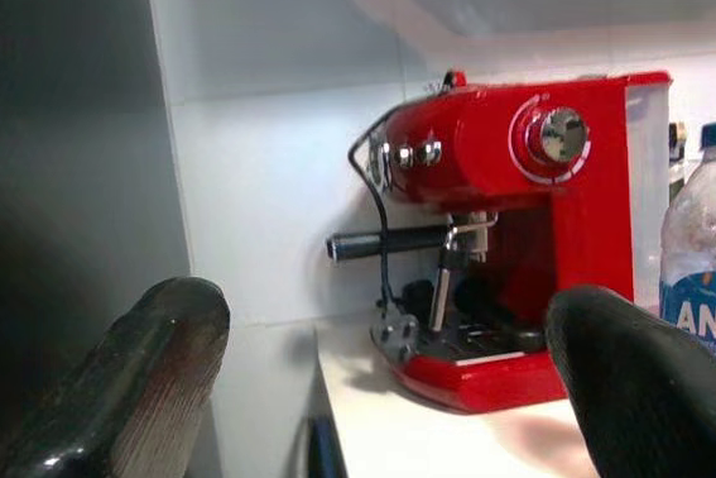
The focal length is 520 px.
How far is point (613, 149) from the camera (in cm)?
43.1
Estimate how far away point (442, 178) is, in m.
0.436
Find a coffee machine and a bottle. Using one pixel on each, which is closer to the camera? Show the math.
Coffee machine: pixel (543, 175), depth ≈ 42.9 cm
Bottle: pixel (706, 223), depth ≈ 23.7 cm
Depths: 23.7 < 42.9
Answer: bottle
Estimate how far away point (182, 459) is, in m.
0.082
